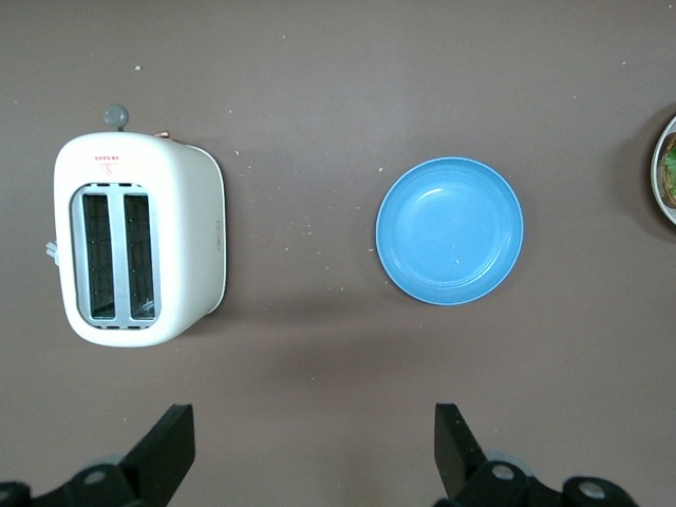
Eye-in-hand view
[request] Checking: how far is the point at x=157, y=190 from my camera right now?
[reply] 400 millimetres
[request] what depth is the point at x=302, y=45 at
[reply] 534 millimetres
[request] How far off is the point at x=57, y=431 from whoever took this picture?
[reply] 612 millimetres
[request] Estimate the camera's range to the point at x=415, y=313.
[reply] 587 millimetres
